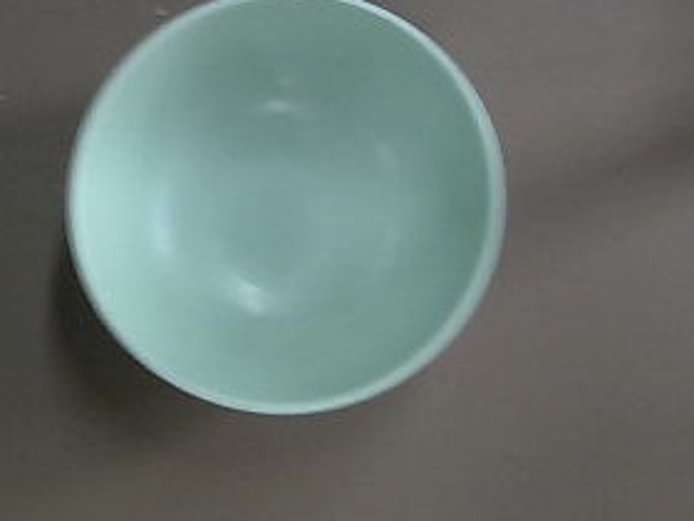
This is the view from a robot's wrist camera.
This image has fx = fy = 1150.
Question: How far off is the point at <90, 157> from whoever took this picture? (Unit: centimeters) Tell me briefly.
Answer: 35.4 cm.

Question: What depth would a depth sensor at the camera report for the point at <434, 21>? (Unit: centimeters) Tell me briefly.
Answer: It's roughly 42.4 cm from the lens.

Question: What depth does the camera see the point at <53, 291> at? (Unit: centimeters) Tell me briefly.
Answer: Looks like 40.1 cm.

Question: Could you tell me how far apart the point at <434, 21> and the point at <288, 509> really are? (Unit: centimeters) Tell me briefly.
Answer: 18.3 cm

Question: What is the distance between the point at <511, 259> and the point at <137, 117>, measured point to point? (Unit: centimeters) Tell me briefly.
Answer: My estimate is 14.5 cm.

